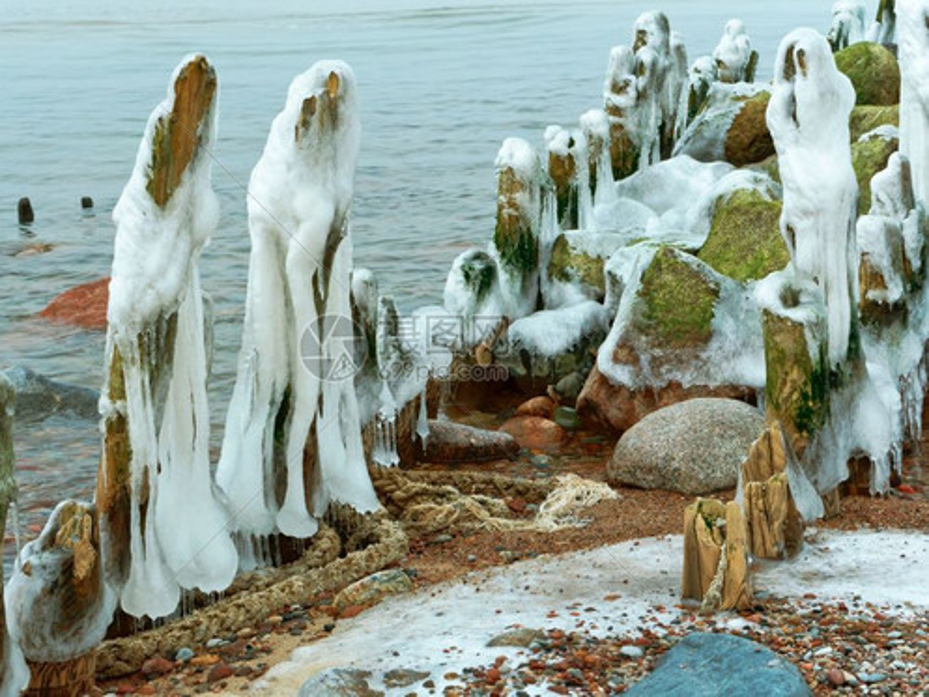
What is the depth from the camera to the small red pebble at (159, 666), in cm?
698.8
